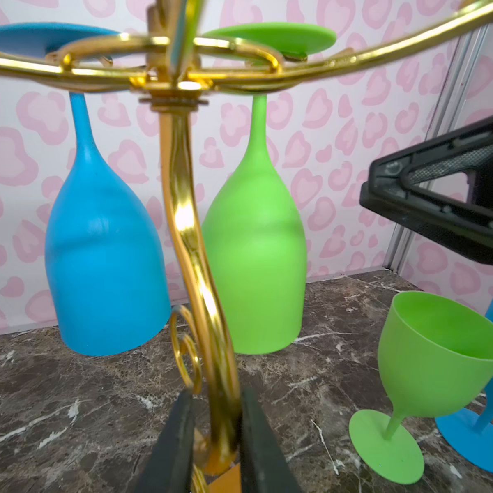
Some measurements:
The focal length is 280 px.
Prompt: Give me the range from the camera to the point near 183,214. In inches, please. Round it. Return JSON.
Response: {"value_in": 3}

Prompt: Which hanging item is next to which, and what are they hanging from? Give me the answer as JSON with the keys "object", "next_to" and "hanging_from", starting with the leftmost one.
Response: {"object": "blue goblet", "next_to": "green goblet", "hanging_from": "gold rack"}

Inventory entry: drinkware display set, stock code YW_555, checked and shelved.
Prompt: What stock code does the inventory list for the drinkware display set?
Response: The stock code listed is YW_555.

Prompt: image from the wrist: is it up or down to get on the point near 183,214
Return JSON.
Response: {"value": "up"}

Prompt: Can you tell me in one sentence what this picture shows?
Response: Blue and green goblets, two of them hanging upside down from a gold metal rack, are seen over a dark marbled surface with a pink heart-patterned backdrop behind.

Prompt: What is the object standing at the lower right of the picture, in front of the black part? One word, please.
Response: Goblet

